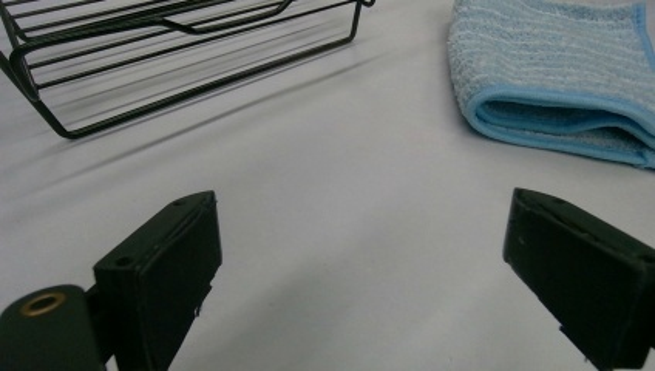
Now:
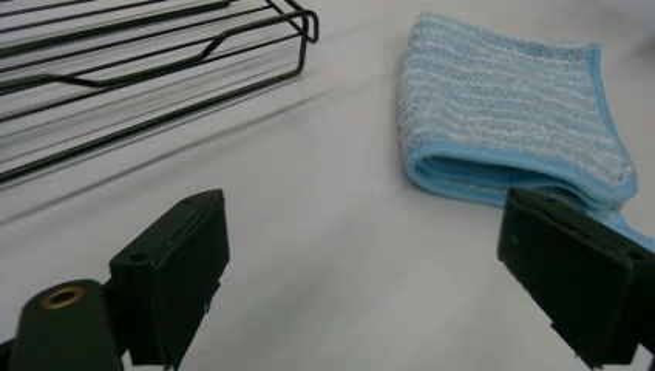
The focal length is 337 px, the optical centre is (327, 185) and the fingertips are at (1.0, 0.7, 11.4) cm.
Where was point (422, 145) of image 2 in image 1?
[483, 88]
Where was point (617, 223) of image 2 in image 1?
out of view
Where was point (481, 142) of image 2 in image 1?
[539, 85]
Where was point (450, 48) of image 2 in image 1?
[495, 11]
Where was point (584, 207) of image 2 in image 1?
[642, 149]
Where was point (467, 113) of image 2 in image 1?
[519, 65]
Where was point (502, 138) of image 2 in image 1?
[559, 82]
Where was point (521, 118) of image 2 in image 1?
[573, 67]
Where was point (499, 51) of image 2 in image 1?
[543, 15]
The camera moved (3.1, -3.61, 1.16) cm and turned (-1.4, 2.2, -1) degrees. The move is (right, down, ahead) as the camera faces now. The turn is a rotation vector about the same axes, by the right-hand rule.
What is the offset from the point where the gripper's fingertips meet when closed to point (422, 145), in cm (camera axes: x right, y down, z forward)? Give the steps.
In image 1: (483, 88)
Lens distortion: small
Without the rotation = (483, 88) rotated by (1.4, -2.2, 1) degrees = (470, 83)
Parallax in y = 83 − 145 = -62 px
Pixels from centre = 83 − 185 = -102 px
Depth = (focal length × move down − pixels from centre × move ahead) / parallax = (337 × (-3.61) − (-102) × 1.16) / (-62) = (-1216.57 − (-118.32)) / (-62) = -1098.25 / (-62) = 17.7 cm
Right of the camera = (x − centre x) × depth / focal length = (422 − 327) × 17.7 / 337 = 5.0 cm
Down from the camera = (y − centre y) × depth / focal length = (145 − 185) × 17.7 / 337 = -2.1 cm
From the fingertips = (right, down, depth) − fingertips = (5.0, -2.1, 17.7) − (1.0, 0.7, 11.4) = (4.0, -2.8, 6.3) cm
Between the fingers? no
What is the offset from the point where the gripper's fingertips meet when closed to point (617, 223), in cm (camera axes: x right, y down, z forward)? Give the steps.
In image 1: out of view, so can't triangulate
Depth by eye ≈ 19.2 cm
Right of the camera ≈ 16.7 cm
Down from the camera ≈ 2.2 cm
From the fingertips = (right, down, depth) − fingertips = (16.7, 2.2, 19.2) − (1.0, 0.7, 11.4) = (15.7, 1.5, 7.8) cm
Between the fingers? no
